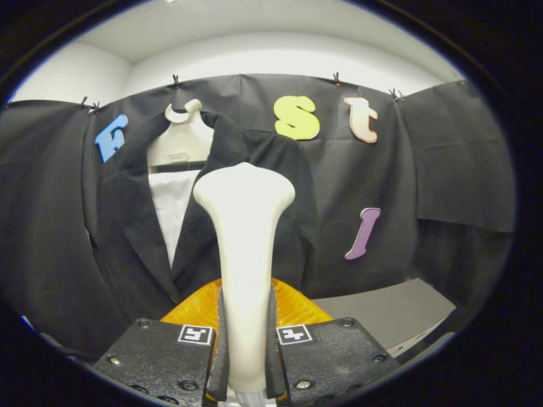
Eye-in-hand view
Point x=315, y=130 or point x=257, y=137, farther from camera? The farther one is point x=315, y=130.
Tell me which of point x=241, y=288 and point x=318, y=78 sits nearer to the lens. Point x=241, y=288, by the look of it.
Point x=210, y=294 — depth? 10.3 cm.
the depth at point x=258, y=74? Approximately 66.0 cm.
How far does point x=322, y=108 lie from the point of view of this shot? I'd estimate 69.8 cm.
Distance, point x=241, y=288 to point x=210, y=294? 2.3 cm or so.
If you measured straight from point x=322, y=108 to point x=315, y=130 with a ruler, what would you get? About 14.1 cm apart.
